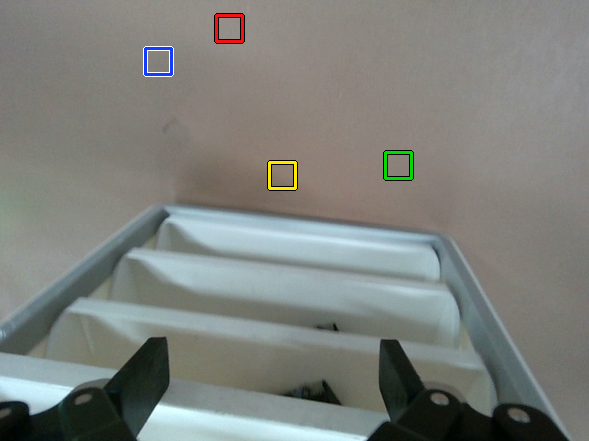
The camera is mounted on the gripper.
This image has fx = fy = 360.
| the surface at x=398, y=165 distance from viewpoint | 0.310 m |
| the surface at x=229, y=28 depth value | 0.283 m |
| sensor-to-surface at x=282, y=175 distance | 0.330 m |
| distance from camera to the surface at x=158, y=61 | 0.302 m |
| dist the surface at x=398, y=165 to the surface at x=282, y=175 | 0.104 m |
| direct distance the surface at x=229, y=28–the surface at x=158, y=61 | 0.069 m |
